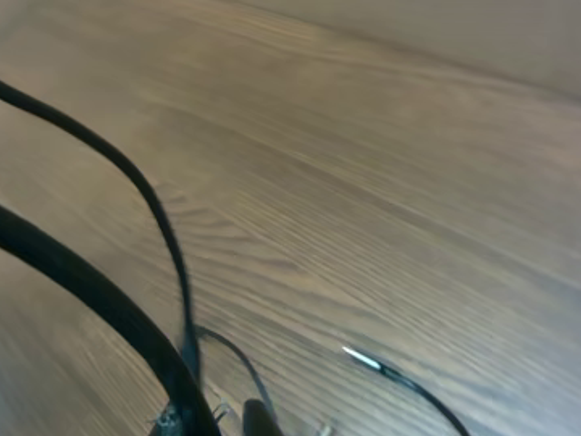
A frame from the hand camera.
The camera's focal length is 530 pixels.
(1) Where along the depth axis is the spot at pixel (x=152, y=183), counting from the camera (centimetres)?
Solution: 54.4 centimeters
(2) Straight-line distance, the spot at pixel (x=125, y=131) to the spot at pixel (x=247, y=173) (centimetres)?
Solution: 18.0 centimeters
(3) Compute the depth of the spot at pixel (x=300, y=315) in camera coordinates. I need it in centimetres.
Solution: 42.7 centimeters
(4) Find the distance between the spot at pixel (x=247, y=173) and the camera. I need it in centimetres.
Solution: 51.9 centimeters
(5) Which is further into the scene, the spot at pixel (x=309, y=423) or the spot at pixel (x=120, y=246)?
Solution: the spot at pixel (x=120, y=246)
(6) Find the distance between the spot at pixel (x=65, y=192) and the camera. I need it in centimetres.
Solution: 57.1 centimeters
